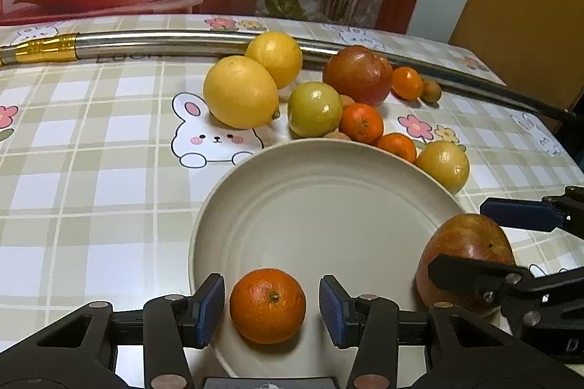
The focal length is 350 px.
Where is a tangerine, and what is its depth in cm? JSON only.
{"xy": [267, 306], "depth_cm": 15.0}
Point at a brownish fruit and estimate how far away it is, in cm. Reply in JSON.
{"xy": [357, 73], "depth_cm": 29.5}
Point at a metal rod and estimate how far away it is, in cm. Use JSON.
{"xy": [109, 46], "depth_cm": 30.8}
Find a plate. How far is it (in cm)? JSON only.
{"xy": [311, 208], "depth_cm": 23.0}
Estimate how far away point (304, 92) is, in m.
0.263
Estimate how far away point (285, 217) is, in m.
0.221
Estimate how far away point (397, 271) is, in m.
0.212
